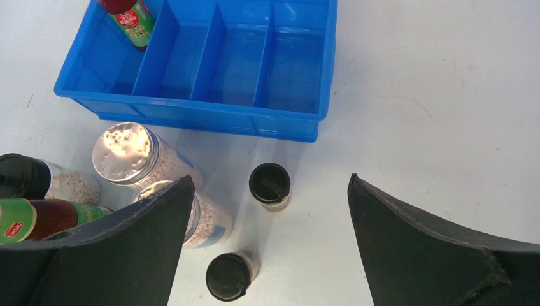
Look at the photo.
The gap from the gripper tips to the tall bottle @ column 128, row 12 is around 37 cm.
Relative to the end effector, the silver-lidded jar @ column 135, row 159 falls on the left.
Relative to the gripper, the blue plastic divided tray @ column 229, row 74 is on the left.
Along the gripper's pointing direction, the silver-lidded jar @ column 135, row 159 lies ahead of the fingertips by 7 cm.
